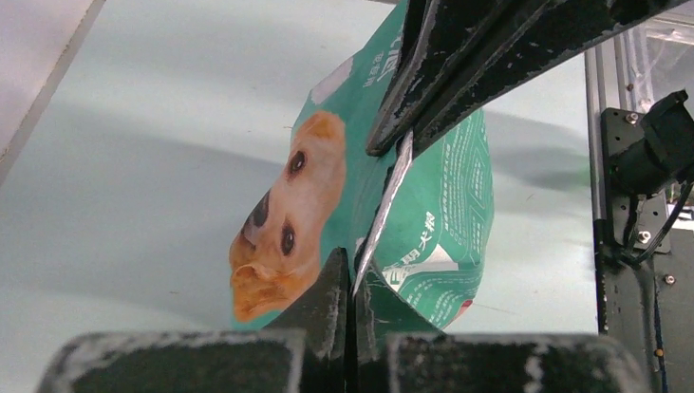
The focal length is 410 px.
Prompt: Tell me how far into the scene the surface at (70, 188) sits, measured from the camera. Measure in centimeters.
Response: 49.2 cm

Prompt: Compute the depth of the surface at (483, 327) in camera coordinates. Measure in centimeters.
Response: 43.6 cm

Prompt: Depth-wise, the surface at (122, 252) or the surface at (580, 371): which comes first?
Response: the surface at (580, 371)

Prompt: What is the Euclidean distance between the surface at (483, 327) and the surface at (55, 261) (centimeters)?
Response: 47.7 cm

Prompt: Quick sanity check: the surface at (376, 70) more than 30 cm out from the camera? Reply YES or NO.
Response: NO

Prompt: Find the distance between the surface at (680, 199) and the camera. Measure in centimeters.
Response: 43.2 cm

